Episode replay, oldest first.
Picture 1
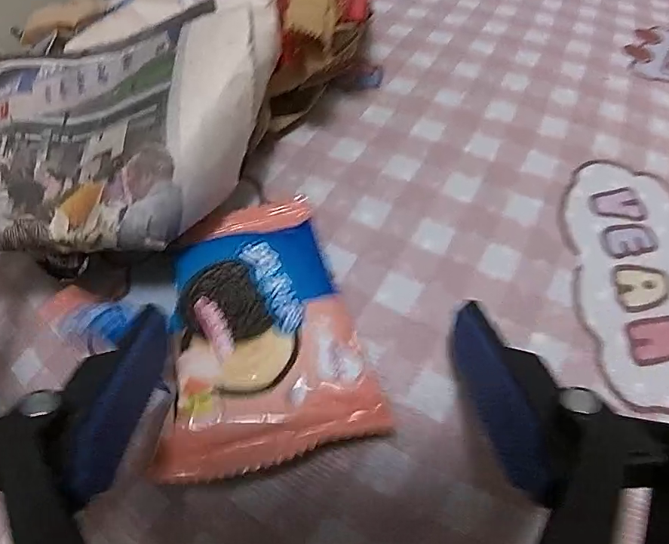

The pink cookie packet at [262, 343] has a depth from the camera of 0.128 m.
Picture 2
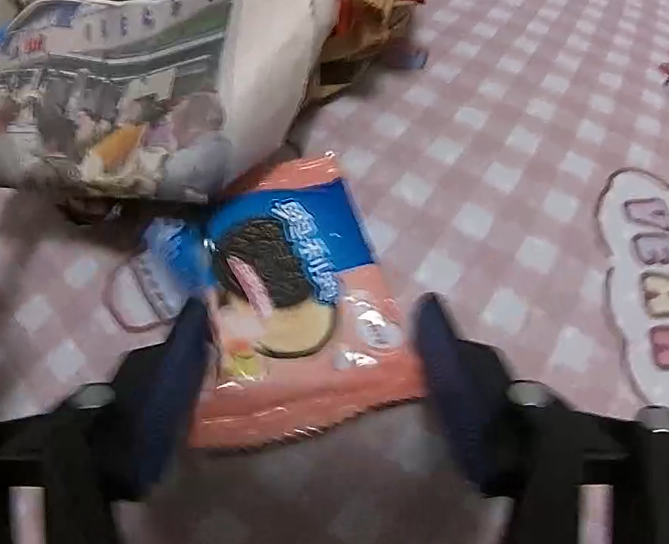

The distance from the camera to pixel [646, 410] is 0.073 m.
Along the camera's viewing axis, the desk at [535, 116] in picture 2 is 0.176 m out.
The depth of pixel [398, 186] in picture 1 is 0.168 m.
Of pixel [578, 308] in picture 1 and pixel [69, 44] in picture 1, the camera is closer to pixel [578, 308] in picture 1.
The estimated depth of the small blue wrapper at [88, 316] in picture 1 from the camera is 0.156 m.
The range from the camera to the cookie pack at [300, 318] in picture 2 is 0.125 m.
